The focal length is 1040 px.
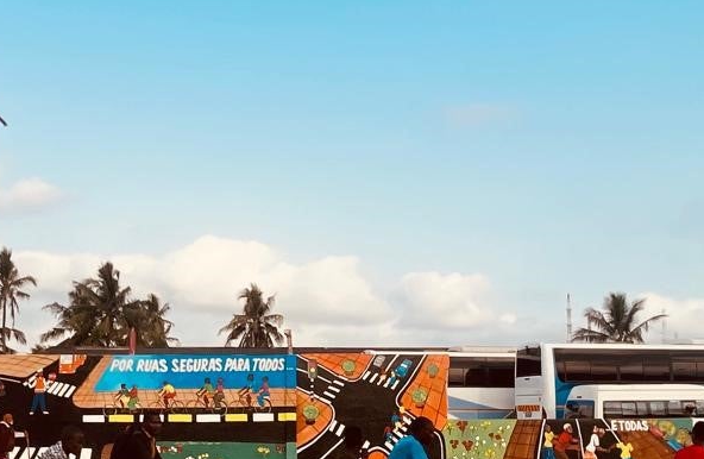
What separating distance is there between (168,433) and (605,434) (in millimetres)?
7291

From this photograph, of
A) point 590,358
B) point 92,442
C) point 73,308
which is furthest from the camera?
point 73,308

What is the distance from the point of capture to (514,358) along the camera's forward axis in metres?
36.6

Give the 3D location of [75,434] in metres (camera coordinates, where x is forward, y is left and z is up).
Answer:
(8.49, 2.30, -1.70)

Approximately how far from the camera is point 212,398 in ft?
54.7

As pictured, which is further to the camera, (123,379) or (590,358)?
(590,358)

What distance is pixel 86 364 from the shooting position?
1665 cm

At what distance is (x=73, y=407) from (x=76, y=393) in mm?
235

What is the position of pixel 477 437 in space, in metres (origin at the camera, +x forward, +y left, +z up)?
(17.34, -2.08, -3.45)

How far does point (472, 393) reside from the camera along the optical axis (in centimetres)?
3618

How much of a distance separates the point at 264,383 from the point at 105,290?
47.8 m

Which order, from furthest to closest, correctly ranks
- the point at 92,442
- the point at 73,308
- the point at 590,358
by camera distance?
the point at 73,308 > the point at 590,358 > the point at 92,442

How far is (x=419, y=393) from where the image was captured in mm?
17192

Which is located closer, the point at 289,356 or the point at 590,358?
the point at 289,356

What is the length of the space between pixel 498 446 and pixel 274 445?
3775 mm

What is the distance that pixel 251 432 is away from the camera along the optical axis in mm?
16701

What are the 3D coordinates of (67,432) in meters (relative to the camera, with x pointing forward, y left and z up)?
(8.44, 2.35, -1.67)

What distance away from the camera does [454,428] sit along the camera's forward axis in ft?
56.7

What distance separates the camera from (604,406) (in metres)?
28.0

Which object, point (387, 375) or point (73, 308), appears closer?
point (387, 375)

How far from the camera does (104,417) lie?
16476mm

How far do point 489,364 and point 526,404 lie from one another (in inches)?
162

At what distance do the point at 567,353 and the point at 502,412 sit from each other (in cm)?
601
